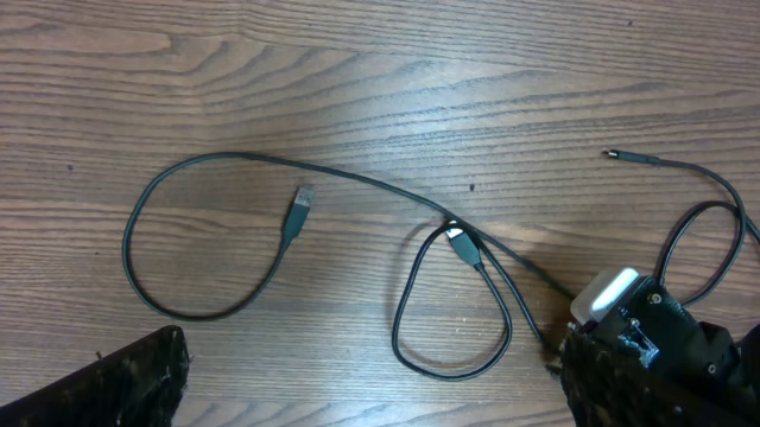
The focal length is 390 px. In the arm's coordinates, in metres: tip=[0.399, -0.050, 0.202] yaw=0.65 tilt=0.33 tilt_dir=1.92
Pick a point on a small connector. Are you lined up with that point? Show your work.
Small connector: at (460, 241)
Spot straight below the gripper: (353, 219)
Error right in the picture ≈ 0.084 m
Error up in the picture ≈ -0.017 m
Picture right, in the arm's axes = (cos(yaw), sin(yaw)) = (cos(0.65), sin(0.65)) = (0.796, 0.605)
Picture up, in the arm's axes = (-sin(yaw), cos(yaw)) = (-0.605, 0.796)
Move = error right × picture right + error up × picture up = 0.084 × (0.796, 0.605) + (-0.017) × (-0.605, 0.796) = (0.077, 0.037) m
New position = tip + move = (0.399, -0.050) + (0.077, 0.037) = (0.476, -0.013) m
Distance to move = √(0.077² + 0.037²) = 0.085 m
Lined up (within 0.02 m)? 0.085 ≥ 0.02, so no
